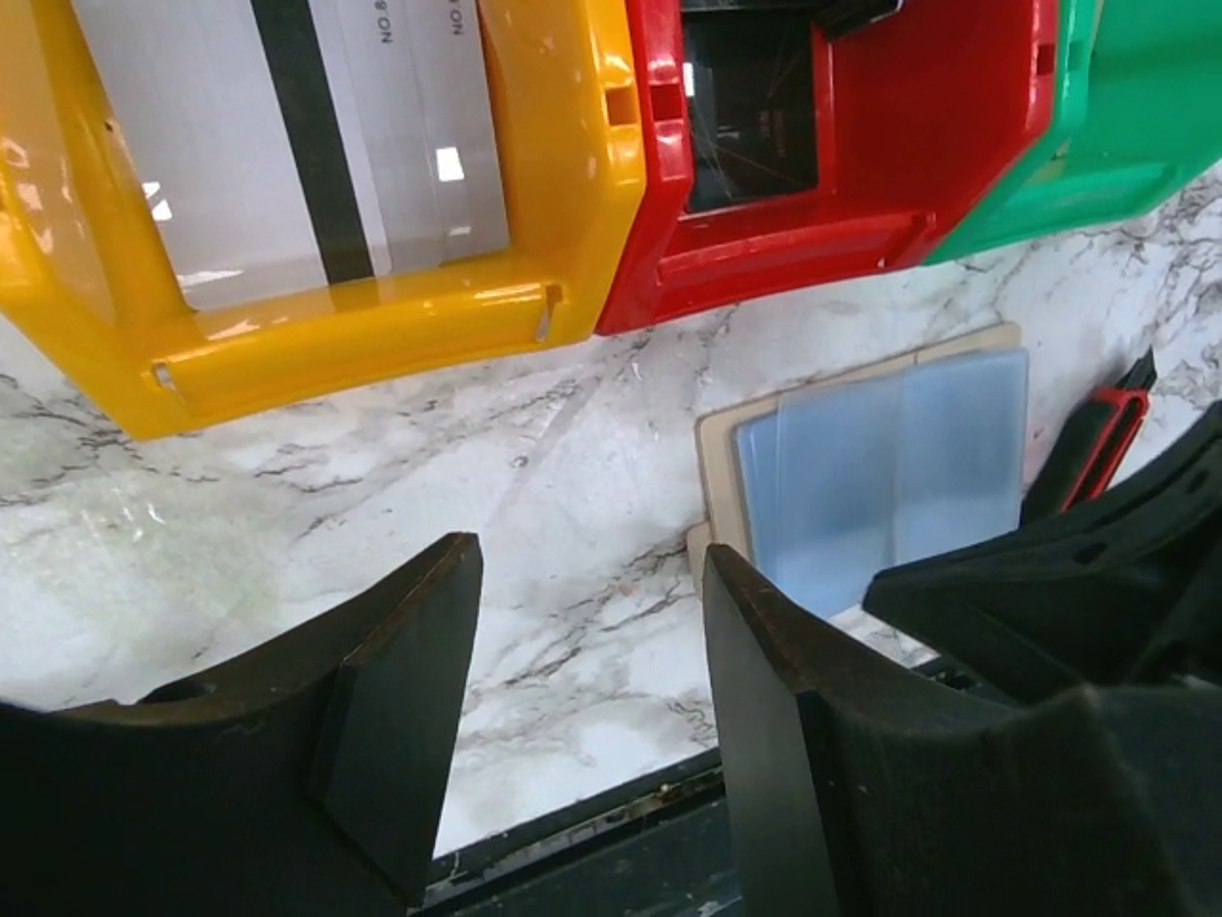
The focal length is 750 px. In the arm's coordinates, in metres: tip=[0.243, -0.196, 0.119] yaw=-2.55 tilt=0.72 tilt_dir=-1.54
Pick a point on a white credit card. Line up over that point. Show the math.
White credit card: pixel (312, 142)
Going straight down, the gripper lands at: (458, 443)
Gap right in the image ≈ -0.036 m
Gap up in the image ≈ 0.087 m
Image right, in the arm's axes = (cos(yaw), sin(yaw)) = (cos(-2.55), sin(-2.55)) = (-0.830, -0.558)
Image up, in the arm's axes = (-sin(yaw), cos(yaw)) = (0.558, -0.830)
Move = gap right × image right + gap up × image up = -0.036 × (-0.830, -0.558) + 0.087 × (0.558, -0.830) = (0.078, -0.052) m
Target = tip + move = (0.243, -0.196) + (0.078, -0.052) = (0.321, -0.248) m
Length of the move = √(0.078² + (-0.052)²) = 0.094 m
Lined up before the move (within 0.02 m)? 0.094 ≥ 0.02, so no
